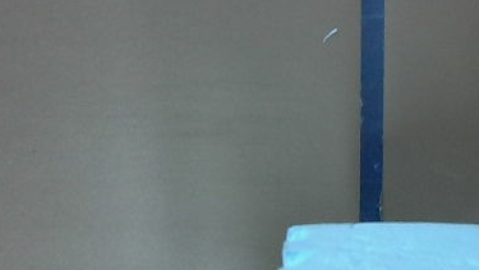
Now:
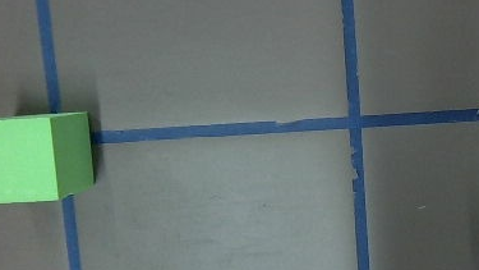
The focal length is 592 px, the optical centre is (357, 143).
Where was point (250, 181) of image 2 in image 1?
out of view
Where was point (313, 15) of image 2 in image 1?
[308, 98]
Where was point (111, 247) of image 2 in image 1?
out of view
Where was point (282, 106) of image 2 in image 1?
[241, 257]
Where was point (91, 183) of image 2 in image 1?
out of view
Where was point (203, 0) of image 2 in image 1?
[103, 55]
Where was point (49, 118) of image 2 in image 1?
out of view
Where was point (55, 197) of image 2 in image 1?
out of view
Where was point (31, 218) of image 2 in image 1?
out of view
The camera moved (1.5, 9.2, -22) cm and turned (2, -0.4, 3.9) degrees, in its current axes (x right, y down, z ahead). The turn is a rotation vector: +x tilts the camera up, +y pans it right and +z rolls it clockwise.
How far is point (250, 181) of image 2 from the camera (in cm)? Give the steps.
Match in image 1: out of view, so can't triangulate
Depth by eye ≈ 48.6 cm
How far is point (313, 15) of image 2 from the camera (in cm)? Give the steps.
Match in image 1: (308, 98)
Lens distortion: small
With the camera's turn undone = (308, 98) rotated by (-2, 0.4, -3.9) degrees = (310, 122)
Disparity in y = 122 - 15 = 107 px
Pixels from centre = 122 - 143 = -21 px
Depth = (focal length * move down - pixels from centre * move ahead) / disparity = (592 * 9.2 - (-21) * (-22)) / 107 = (5446.4 - 462) / 107 = 4984.4 / 107 = 46.6 cm
